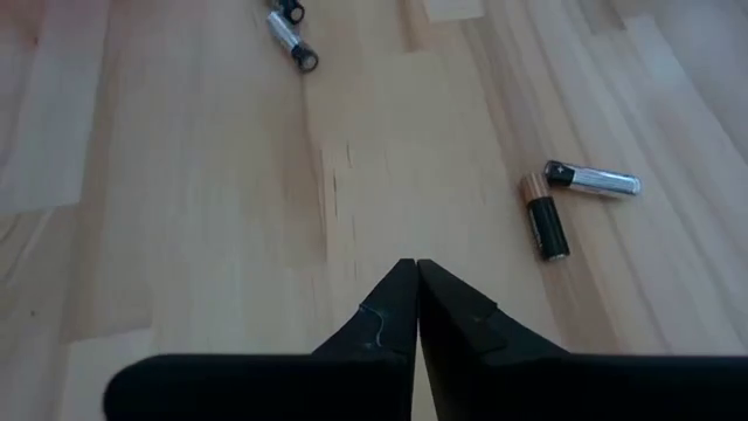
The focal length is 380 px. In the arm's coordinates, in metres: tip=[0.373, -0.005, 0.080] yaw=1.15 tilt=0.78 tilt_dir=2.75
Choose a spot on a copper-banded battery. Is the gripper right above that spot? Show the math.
Copper-banded battery: pixel (533, 185)
Going straight down, the gripper lands at: (403, 321)
Offset right in the image ~ 0.072 m
Offset up in the image ~ 0.071 m
Image right, in the arm's axes = (cos(yaw), sin(yaw)) = (cos(1.15), sin(1.15)) = (0.408, 0.913)
Image up, in the arm's axes = (-sin(yaw), cos(yaw)) = (-0.913, 0.408)
Move = offset right * image right + offset up * image up = 0.072 * (0.408, 0.913) + 0.071 * (-0.913, 0.408) = (-0.035, 0.095) m
New position = tip + move = (0.373, -0.005) + (-0.035, 0.095) = (0.338, 0.090) m
Distance to move = sqrt((-0.035)**2 + 0.095**2) = 0.101 m
Lined up (within 0.02 m)? 0.101 >= 0.02, so no
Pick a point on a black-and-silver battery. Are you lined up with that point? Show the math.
Black-and-silver battery: pixel (590, 180)
Going straight down, the gripper lands at: (403, 321)
Offset right in the image ~ 0.104 m
Offset up in the image ~ 0.073 m
Image right, in the arm's axes = (cos(yaw), sin(yaw)) = (cos(1.15), sin(1.15)) = (0.408, 0.913)
Image up, in the arm's axes = (-sin(yaw), cos(yaw)) = (-0.913, 0.408)
Move = offset right * image right + offset up * image up = 0.104 * (0.408, 0.913) + 0.073 * (-0.913, 0.408) = (-0.024, 0.125) m
New position = tip + move = (0.373, -0.005) + (-0.024, 0.125) = (0.349, 0.120) m
Distance to move = sqrt((-0.024)**2 + 0.125**2) = 0.127 m
Lined up (within 0.02 m)? 0.127 >= 0.02, so no
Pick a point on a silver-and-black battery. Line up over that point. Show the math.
Silver-and-black battery: pixel (299, 50)
Going straight down, the gripper lands at: (403, 321)
Offset right in the image ~ -0.065 m
Offset up in the image ~ 0.172 m
Image right, in the arm's axes = (cos(yaw), sin(yaw)) = (cos(1.15), sin(1.15)) = (0.408, 0.913)
Image up, in the arm's axes = (-sin(yaw), cos(yaw)) = (-0.913, 0.408)
Move = offset right * image right + offset up * image up = -0.065 * (0.408, 0.913) + 0.172 * (-0.913, 0.408) = (-0.184, 0.011) m
New position = tip + move = (0.373, -0.005) + (-0.184, 0.011) = (0.189, 0.006) m
Distance to move = sqrt((-0.184)**2 + 0.011**2) = 0.184 m
Lined up before moving (within 0.02 m)? 0.184 >= 0.02, so no
